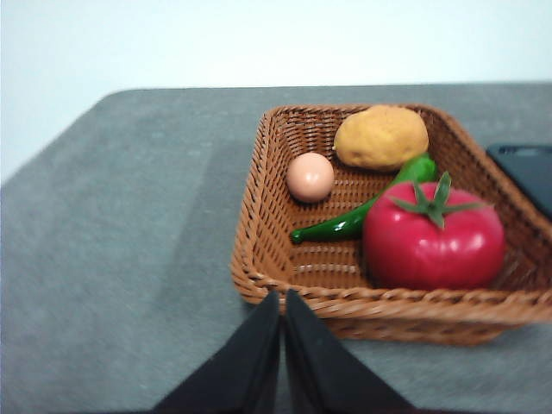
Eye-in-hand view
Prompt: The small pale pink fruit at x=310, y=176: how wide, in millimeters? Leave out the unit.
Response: 43

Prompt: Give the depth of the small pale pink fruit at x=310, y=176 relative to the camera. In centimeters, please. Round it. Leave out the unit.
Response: 34

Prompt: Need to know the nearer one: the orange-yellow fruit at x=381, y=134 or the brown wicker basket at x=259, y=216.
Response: brown wicker basket

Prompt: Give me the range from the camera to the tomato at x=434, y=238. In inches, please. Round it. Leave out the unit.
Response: 9

